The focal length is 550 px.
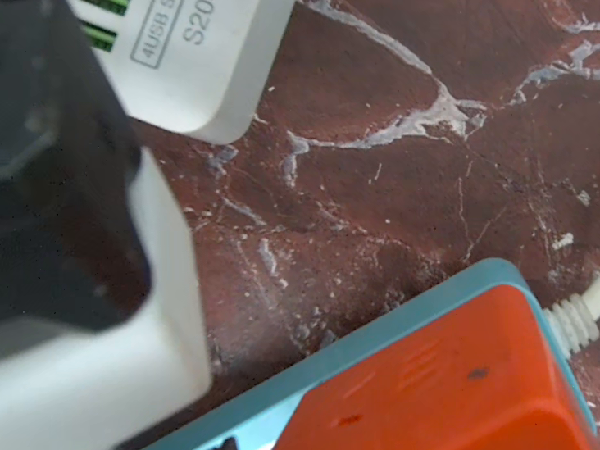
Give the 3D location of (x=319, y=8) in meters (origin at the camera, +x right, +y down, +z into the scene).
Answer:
(0.007, -0.065, 0.178)

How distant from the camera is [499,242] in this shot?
0.172m

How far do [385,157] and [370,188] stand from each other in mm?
10

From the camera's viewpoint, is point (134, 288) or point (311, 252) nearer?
point (134, 288)

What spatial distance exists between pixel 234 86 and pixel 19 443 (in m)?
0.101

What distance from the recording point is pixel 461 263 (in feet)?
0.572

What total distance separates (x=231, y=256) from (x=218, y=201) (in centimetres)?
1.7

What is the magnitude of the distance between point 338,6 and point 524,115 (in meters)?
0.069

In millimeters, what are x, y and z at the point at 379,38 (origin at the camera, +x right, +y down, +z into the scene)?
(26, -56, 175)

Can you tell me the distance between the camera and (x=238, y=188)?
0.186 m

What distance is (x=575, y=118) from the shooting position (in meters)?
0.165

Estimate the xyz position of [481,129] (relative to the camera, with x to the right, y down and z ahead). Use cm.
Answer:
(5.9, -2.9, 17.1)

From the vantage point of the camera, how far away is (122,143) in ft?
0.242

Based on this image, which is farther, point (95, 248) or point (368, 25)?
point (368, 25)

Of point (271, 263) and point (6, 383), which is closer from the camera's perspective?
point (6, 383)

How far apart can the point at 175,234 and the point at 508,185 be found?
0.119 metres

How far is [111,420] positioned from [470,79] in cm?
13.6

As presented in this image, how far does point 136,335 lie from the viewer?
2.85 inches

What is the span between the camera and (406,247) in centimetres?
17.7

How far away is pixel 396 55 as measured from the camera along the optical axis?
17.4cm

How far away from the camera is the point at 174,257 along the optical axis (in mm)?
81
